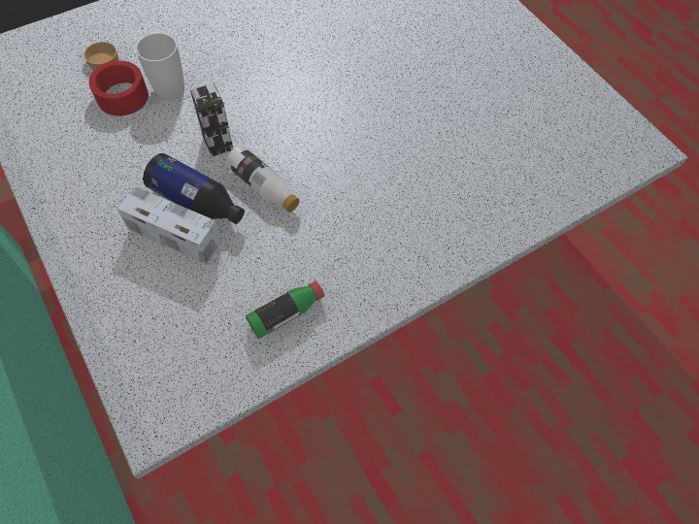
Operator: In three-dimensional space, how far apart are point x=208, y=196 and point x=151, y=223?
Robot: Around 103 mm
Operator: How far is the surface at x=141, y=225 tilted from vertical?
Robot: Around 0 degrees
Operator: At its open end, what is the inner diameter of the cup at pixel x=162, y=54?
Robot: Around 70 mm
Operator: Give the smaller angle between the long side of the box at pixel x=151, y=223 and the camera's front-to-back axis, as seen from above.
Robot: Around 69 degrees
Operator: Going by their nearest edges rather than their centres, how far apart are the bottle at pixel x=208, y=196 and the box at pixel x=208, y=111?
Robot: Around 61 mm
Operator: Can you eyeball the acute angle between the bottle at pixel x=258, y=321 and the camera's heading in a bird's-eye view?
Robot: Around 53 degrees
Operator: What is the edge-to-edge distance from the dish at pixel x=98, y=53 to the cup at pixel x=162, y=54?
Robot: Around 100 mm
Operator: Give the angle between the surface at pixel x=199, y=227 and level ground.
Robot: Around 0 degrees
